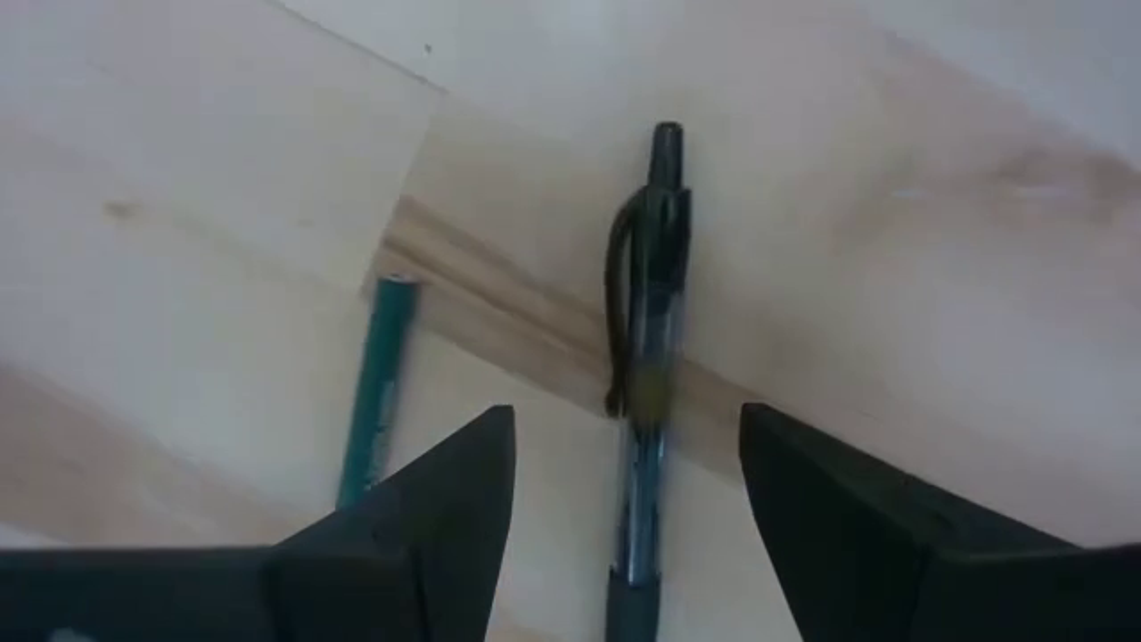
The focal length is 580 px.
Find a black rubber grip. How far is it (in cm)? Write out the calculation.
Position in the image: (632, 600)
Edge pixels: (607, 606), (658, 606)
Size in pixels = 658 - 607 = 51 px
Real size ~ 1.1 cm
Distance = focal length * real size / size in pixels = 580 * 1.1 / 51 = 12.5 cm
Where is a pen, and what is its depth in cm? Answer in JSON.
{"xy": [651, 222], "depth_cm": 10.5}
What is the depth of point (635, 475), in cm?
11.8
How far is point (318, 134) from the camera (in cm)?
10.9
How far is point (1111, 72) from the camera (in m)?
0.096
